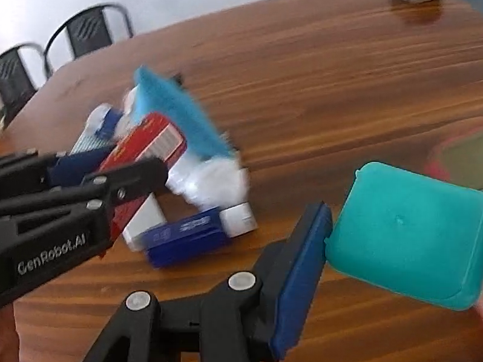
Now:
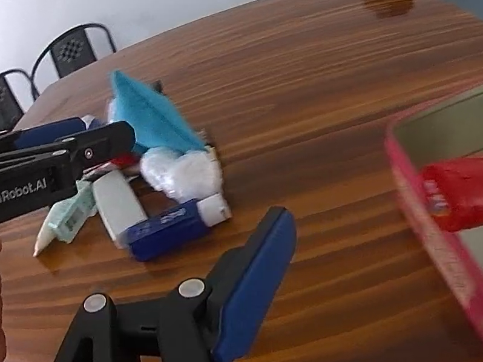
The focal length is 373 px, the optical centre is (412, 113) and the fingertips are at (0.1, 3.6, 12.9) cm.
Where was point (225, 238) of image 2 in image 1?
[247, 251]
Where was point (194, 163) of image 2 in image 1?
[220, 170]
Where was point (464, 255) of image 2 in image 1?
out of view
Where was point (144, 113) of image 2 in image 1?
[169, 114]
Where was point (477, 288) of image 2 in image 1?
out of view
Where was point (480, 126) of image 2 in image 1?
out of view
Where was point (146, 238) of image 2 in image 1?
[165, 245]
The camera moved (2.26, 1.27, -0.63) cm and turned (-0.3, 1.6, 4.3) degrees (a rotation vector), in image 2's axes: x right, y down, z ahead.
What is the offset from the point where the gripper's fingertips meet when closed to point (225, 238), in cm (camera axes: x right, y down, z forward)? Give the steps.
In image 1: (247, 251)
Lens distortion: large, but it has little effect on this depth
Without the rotation = (247, 251) rotated by (0.3, -1.6, -4.3) degrees = (246, 263)
Parallax in y = 263 - 238 = 25 px
Pixels from centre = 263 - 113 = 150 px
Depth = (focal length * move down - pixels from centre * move ahead) / parallax = (373 * 1.27 - 150 * (-0.63)) / 25 = (473.71 - (-94.5)) / 25 = 568.21 / 25 = 22.7 cm
Right of the camera ≈ -13.1 cm
Down from the camera ≈ 8.8 cm
Offset = (right, down, depth) - fingertips = (-13.1, 8.8, 22.7) - (0.1, 3.6, 12.9) = (-13.2, 5.2, 9.8) cm
Between the fingers? no
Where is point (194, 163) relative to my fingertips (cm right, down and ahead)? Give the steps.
In image 1: (220, 170)
Lens distortion: large, but it has little effect on this depth
Without the rotation = (220, 170) rotated by (0.3, -1.6, -4.3) degrees = (212, 184)
Parallax in y = 184 - 163 = 21 px
Pixels from centre = 184 - 113 = 71 px
Depth = (focal length * move down - pixels from centre * move ahead) / parallax = (373 * 1.27 - 71 * (-0.63)) / 21 = (473.71 - (-44.73)) / 21 = 518.44 / 21 = 24.7 cm
Right of the camera ≈ -16.6 cm
Down from the camera ≈ 3.8 cm
Offset = (right, down, depth) - fingertips = (-16.6, 3.8, 24.7) - (0.1, 3.6, 12.9) = (-16.7, 0.2, 11.8) cm
Between the fingers? no
